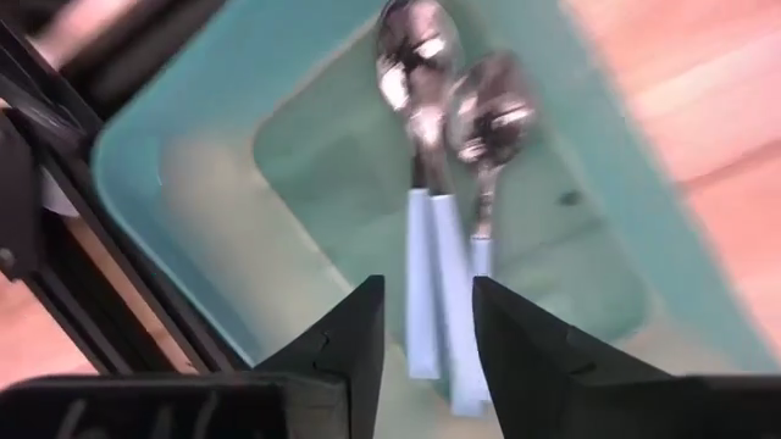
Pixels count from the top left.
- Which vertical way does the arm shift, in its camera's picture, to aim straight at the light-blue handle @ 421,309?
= down
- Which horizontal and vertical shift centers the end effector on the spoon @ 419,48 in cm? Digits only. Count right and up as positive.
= [-0.2, 6.6]
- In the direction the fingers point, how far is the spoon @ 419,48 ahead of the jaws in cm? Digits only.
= 5.4
